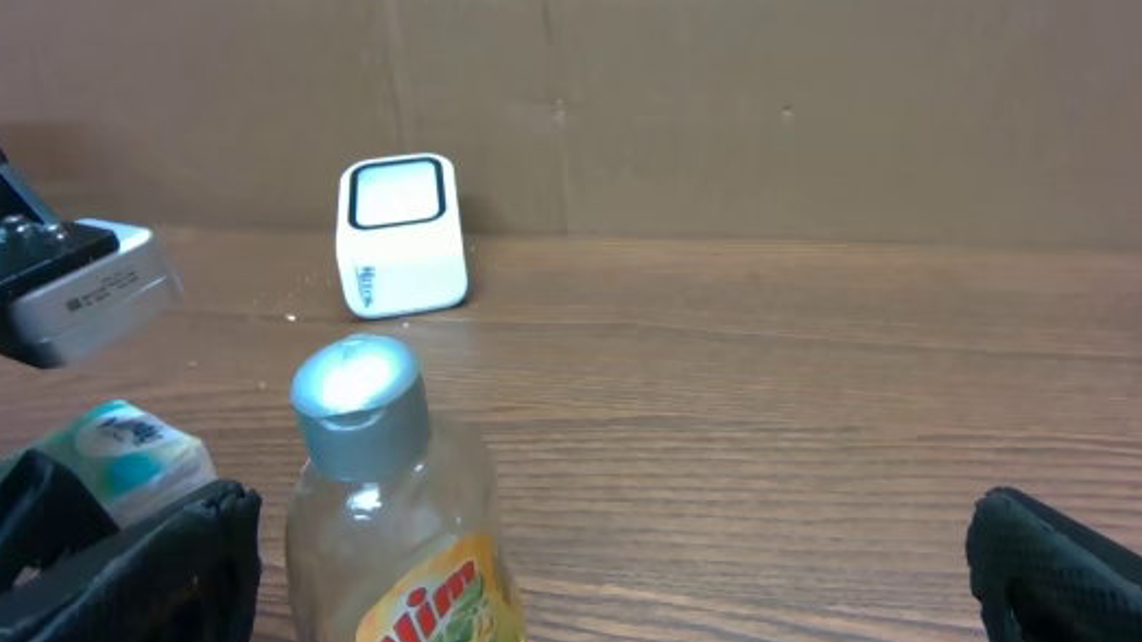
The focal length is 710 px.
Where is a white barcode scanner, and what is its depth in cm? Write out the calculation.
Pixel: (402, 263)
Edge pixels: (337, 243), (458, 227)
Span in pixels = √((458 - 337)² + (243 - 227)²) = 122 px
Physical span ≈ 8.6 cm
Depth = focal length × physical span / span in pixels = 710 × 8.6 / 122 = 50.0 cm
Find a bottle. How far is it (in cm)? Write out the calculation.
Pixel: (402, 588)
Edge pixels: (295, 495), (492, 495)
Span in pixels = 492 - 295 = 197 px
Physical span ≈ 5.1 cm
Depth = focal length × physical span / span in pixels = 710 × 5.1 / 197 = 18.4 cm
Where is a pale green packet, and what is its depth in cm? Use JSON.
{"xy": [140, 461], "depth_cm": 22.3}
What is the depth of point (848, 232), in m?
0.611
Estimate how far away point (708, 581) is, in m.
0.305
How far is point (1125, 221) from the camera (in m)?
0.567
